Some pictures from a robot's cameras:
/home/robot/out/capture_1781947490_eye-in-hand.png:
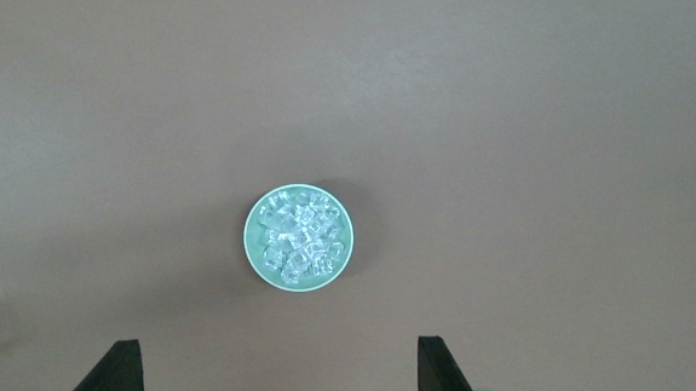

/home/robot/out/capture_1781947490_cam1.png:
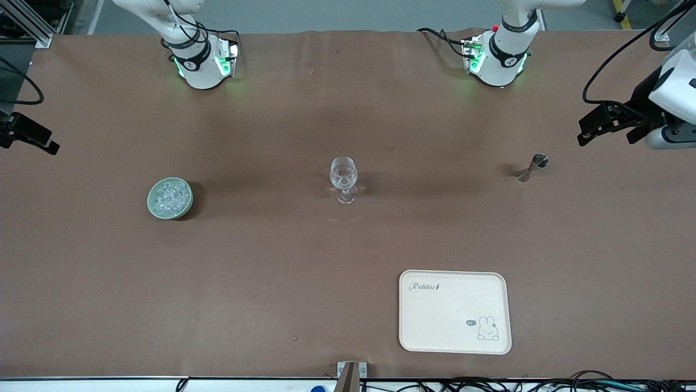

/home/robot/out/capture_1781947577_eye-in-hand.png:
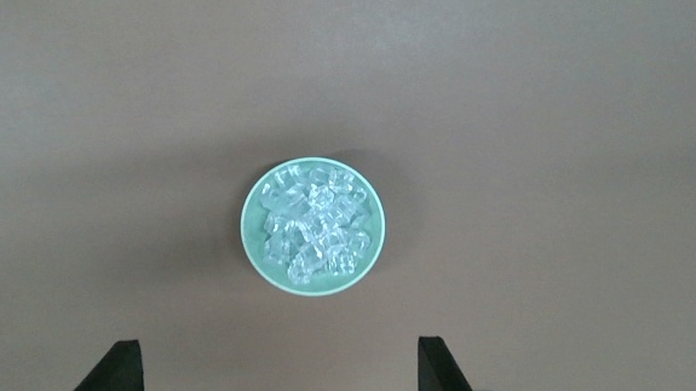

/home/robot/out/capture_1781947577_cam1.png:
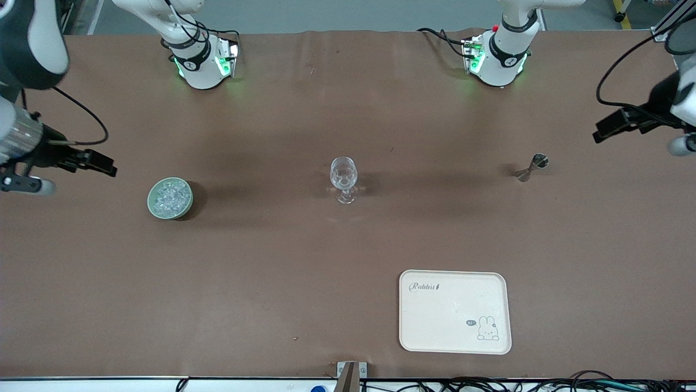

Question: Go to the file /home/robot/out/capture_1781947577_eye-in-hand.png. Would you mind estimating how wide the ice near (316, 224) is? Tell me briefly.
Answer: Best guess: 0.097 m.

